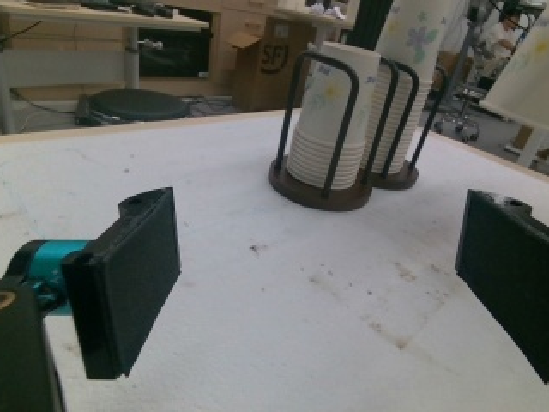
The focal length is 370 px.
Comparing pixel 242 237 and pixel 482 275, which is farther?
pixel 242 237

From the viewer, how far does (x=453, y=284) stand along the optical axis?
0.282m

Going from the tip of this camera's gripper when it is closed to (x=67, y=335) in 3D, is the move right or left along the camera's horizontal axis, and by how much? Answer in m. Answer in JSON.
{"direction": "left", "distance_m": 0.117}

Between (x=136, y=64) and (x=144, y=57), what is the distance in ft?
2.762

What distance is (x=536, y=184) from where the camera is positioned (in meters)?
0.530

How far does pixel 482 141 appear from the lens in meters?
3.276

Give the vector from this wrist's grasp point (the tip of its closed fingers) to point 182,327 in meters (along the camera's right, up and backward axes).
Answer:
(-0.063, -0.059, -0.092)

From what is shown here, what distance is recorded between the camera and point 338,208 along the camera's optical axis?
1.142 feet

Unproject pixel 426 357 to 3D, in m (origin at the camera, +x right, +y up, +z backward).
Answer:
(0.089, -0.089, -0.214)

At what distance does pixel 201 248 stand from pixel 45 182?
151 millimetres

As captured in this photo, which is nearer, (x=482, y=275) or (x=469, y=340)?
(x=482, y=275)

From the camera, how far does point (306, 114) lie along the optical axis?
34.6cm

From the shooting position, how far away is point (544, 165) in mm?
2874

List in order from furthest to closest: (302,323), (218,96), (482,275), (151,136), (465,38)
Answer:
(465,38) → (218,96) → (151,136) → (302,323) → (482,275)

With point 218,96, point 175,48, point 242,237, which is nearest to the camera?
point 242,237

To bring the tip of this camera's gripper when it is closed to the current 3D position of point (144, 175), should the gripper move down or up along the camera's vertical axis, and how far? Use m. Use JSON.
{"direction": "up", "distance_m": 0.036}

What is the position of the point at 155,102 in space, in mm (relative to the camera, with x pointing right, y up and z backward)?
(-403, 351, -1269)

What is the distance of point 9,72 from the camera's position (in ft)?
6.034

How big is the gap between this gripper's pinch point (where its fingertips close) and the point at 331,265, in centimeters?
17.0

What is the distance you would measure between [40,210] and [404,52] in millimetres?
349

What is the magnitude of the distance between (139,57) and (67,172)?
2.666m

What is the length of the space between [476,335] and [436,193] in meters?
0.230

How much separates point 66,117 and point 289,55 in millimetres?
1572

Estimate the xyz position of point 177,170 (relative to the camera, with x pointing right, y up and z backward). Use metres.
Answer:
(-0.095, 0.035, -0.371)

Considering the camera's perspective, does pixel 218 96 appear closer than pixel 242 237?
No

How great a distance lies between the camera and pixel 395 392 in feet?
0.624

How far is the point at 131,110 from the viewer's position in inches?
45.23
